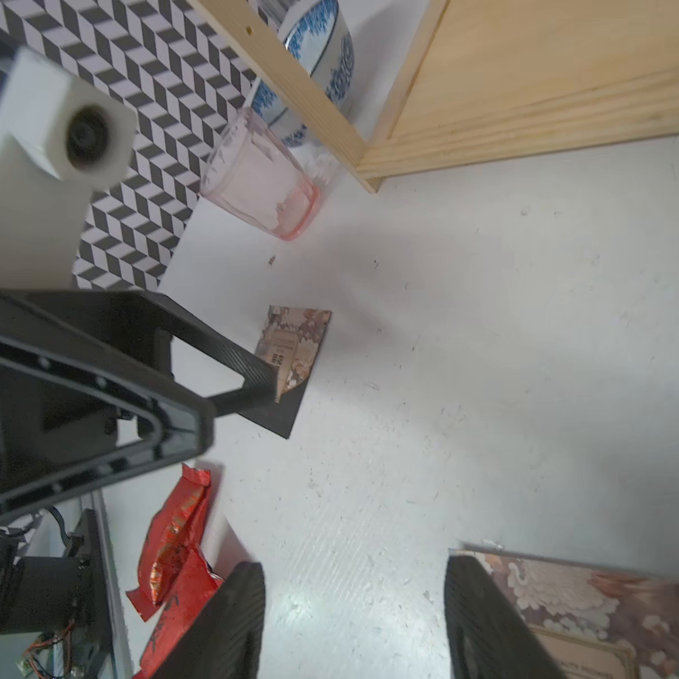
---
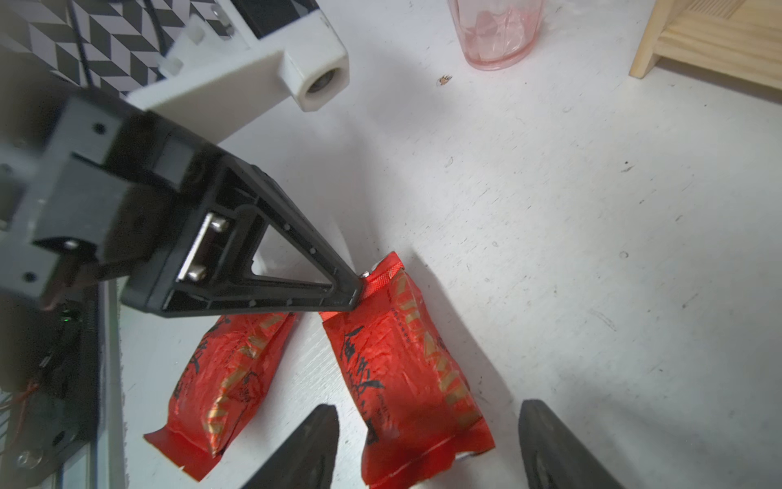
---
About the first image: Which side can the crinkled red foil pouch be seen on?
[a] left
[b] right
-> a
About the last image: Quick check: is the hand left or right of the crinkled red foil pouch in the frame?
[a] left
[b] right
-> b
